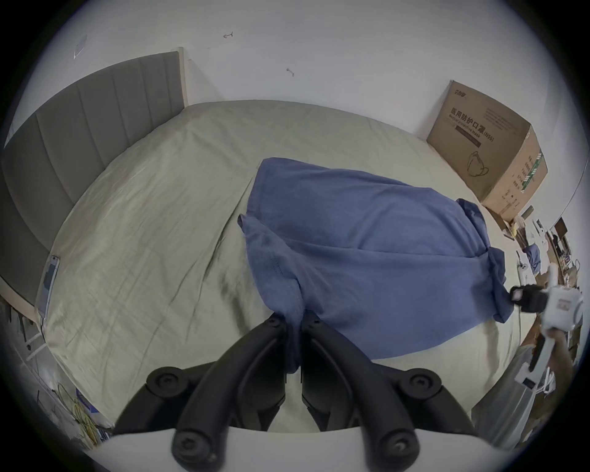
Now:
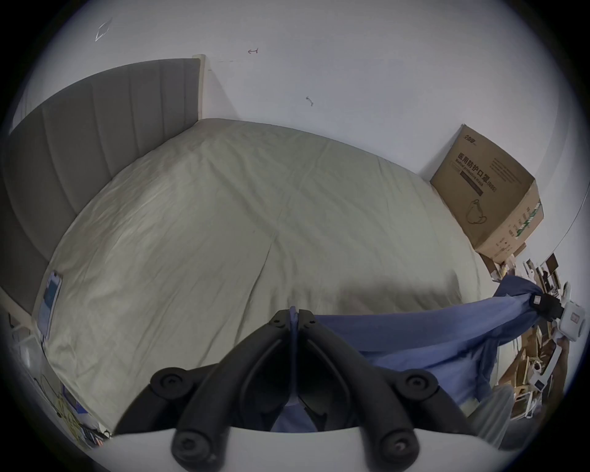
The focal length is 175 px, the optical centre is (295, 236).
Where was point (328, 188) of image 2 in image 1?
[312, 139]
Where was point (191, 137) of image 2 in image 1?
[177, 120]
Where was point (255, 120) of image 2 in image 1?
[240, 99]
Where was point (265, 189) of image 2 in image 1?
[247, 145]
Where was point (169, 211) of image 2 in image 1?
[155, 176]
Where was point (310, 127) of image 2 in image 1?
[294, 97]
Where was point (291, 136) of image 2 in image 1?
[275, 106]
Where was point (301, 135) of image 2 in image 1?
[286, 104]
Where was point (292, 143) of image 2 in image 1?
[276, 110]
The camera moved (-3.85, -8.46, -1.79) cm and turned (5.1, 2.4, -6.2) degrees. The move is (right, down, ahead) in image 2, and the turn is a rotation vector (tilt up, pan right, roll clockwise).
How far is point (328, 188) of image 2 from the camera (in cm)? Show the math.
In image 1: (312, 139)
Lens distortion: too large to triangulate
Estimated depth ~ 47.5 cm
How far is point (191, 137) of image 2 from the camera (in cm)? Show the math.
In image 1: (177, 120)
Lens distortion: too large to triangulate
Estimated depth ~ 55.1 cm
